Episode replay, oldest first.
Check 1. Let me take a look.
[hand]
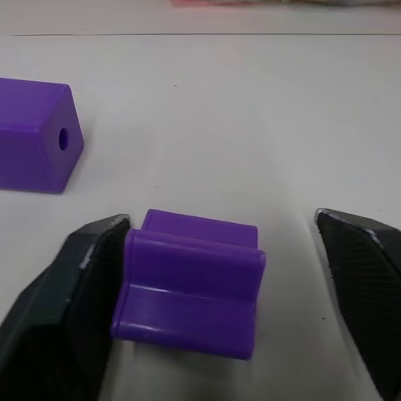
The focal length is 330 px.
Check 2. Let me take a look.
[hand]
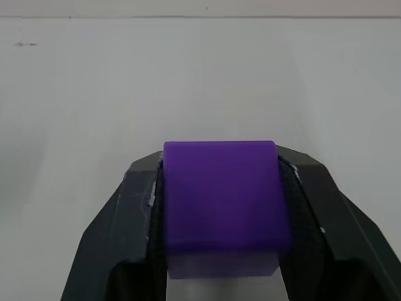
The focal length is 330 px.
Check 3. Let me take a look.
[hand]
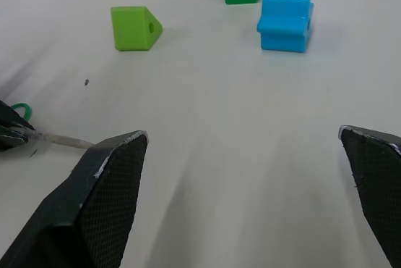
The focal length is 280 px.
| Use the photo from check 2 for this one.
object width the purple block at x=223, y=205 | 27 mm |
